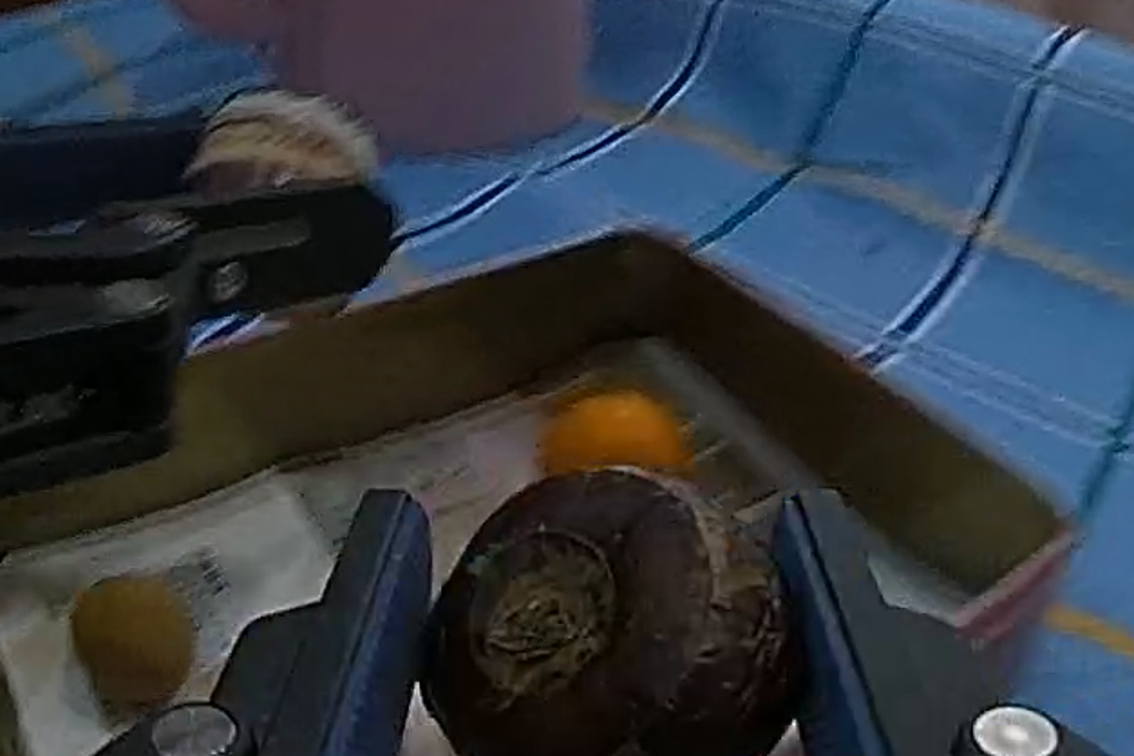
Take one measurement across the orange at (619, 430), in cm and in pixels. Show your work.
True size: about 3.2 cm
Endpoints: (543, 432), (682, 430)
Size in pixels = sqrt((682 - 543)^2 + (432 - 430)^2) = 139 px
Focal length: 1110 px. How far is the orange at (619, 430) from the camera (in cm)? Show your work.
Depth = focal length * true size / size in pixels = 1110 * 3.2 / 139 = 25.6 cm
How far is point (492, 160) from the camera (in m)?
0.437
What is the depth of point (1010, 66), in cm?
41.7
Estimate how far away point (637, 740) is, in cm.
9.2
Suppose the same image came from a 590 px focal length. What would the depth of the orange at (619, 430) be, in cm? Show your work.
Depth = focal length * true size / size in pixels = 590 * 3.2 / 139 = 13.6 cm
